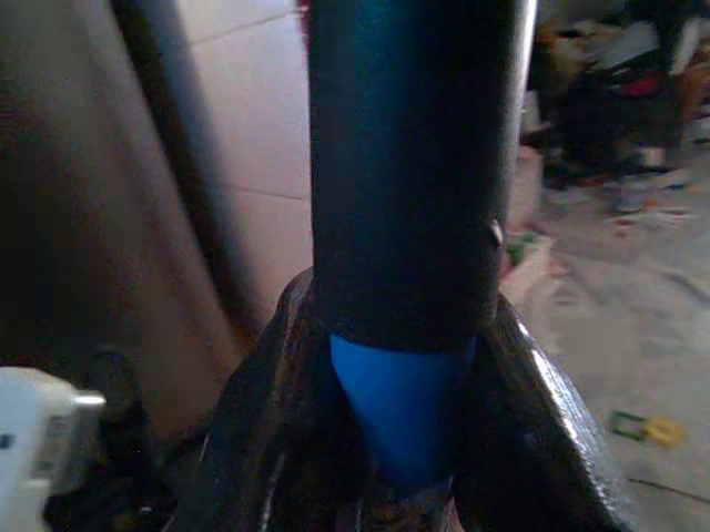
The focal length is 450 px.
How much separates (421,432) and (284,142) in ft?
2.065

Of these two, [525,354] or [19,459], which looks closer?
[525,354]

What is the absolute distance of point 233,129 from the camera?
29.58 inches

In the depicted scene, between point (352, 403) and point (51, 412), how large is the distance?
14.5 centimetres

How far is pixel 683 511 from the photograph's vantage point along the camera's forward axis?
0.883m

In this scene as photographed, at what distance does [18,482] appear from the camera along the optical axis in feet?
0.503

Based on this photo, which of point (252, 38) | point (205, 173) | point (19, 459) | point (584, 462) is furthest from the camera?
point (205, 173)

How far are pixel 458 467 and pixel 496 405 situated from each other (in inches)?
0.54

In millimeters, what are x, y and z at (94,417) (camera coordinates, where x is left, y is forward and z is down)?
(100, 174, 61)

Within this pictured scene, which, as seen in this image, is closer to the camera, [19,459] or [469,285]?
[469,285]

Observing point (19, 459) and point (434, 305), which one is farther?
point (19, 459)

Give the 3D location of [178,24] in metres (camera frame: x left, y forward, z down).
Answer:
(0.289, 0.736, -0.386)

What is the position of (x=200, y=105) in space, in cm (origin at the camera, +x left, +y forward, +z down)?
(27.4, 80.0, -27.5)

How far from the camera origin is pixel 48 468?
0.514 ft

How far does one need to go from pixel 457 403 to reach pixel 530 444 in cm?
1.1

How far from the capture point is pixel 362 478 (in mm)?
66

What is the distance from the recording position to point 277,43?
57.0 centimetres

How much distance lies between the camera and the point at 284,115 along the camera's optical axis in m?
0.623

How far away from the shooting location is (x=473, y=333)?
6.1 centimetres

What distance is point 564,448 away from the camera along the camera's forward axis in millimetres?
56

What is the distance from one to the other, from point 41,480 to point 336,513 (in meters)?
0.148

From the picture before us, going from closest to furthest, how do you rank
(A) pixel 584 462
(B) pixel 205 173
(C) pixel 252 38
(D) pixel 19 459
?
(A) pixel 584 462 → (D) pixel 19 459 → (C) pixel 252 38 → (B) pixel 205 173
